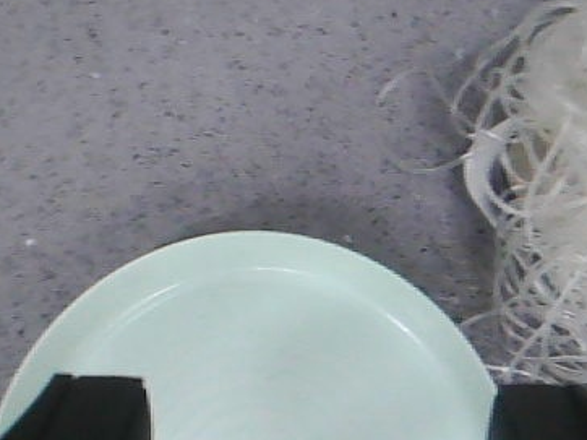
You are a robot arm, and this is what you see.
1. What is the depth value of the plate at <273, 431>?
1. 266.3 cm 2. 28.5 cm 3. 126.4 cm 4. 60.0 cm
2
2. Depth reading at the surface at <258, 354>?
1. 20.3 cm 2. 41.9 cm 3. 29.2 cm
3
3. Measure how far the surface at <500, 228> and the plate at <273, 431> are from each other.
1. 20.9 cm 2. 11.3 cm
2
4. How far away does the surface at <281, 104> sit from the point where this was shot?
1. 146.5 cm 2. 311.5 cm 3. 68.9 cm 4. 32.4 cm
4
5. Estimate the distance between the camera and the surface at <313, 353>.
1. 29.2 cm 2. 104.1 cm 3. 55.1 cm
1
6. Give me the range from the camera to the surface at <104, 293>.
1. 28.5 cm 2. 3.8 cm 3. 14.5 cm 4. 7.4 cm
1
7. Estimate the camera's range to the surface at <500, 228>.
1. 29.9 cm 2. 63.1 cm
1
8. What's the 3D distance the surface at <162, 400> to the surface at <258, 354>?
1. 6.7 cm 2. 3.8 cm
2
